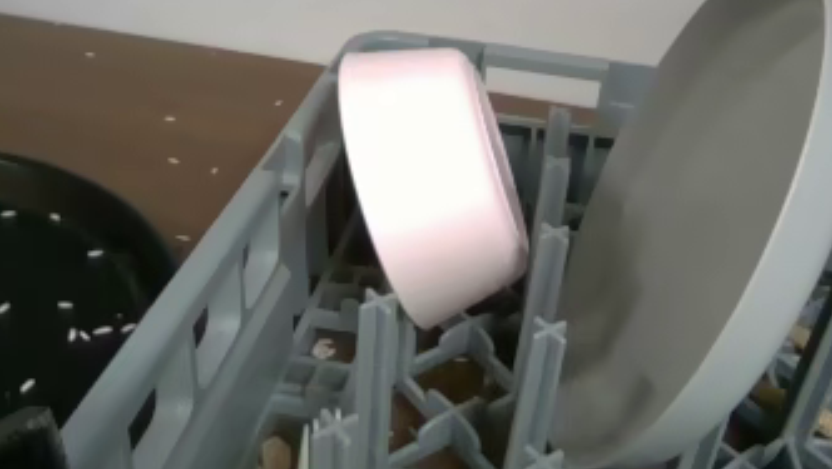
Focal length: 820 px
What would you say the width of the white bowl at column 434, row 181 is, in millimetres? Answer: 57 millimetres
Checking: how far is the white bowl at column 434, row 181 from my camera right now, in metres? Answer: 0.290 metres
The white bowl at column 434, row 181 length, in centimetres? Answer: 10.2 centimetres
